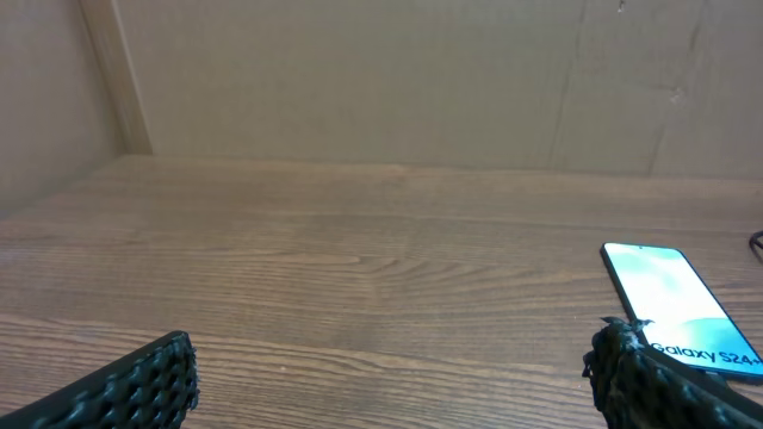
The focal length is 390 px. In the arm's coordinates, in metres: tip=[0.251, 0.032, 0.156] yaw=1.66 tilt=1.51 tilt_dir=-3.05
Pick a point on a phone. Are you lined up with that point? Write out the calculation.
Phone: at (693, 333)
Going straight down, the gripper lands: below the image
Gap right in the image ≈ 0.246 m
Gap up in the image ≈ 0.150 m
Image right, in the arm's axes = (cos(yaw), sin(yaw)) = (cos(1.66), sin(1.66)) = (-0.089, 0.996)
Image up, in the arm's axes = (-sin(yaw), cos(yaw)) = (-0.996, -0.089)
Move = gap right * image right + gap up * image up = 0.246 * (-0.089, 0.996) + 0.150 * (-0.996, -0.089) = (-0.171, 0.232) m
New position = tip + move = (0.251, 0.032) + (-0.171, 0.232) = (0.080, 0.264) m
Distance to move = sqrt((-0.171)^2 + 0.232^2) = 0.288 m
Lined up (within 0.02 m)? 0.288 >= 0.02, so no
